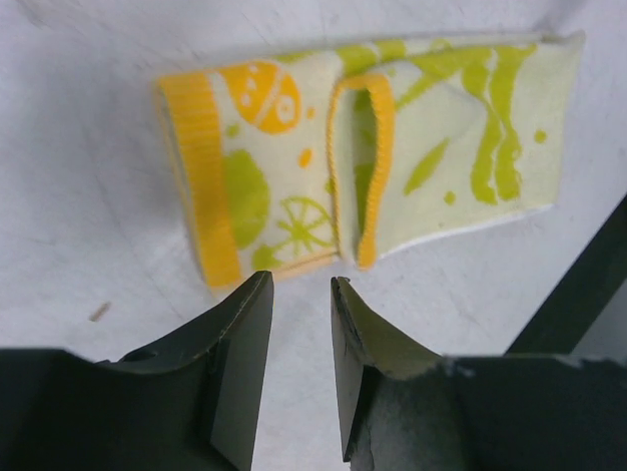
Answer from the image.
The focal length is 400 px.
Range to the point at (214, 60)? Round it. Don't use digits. seven inches
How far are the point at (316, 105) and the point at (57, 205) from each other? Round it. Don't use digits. five inches
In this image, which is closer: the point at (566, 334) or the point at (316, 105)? the point at (316, 105)
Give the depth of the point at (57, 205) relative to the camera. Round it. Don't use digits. seven inches
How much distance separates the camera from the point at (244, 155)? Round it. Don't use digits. seven inches
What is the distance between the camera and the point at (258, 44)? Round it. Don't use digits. seven inches
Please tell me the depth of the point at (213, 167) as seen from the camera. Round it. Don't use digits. seven inches
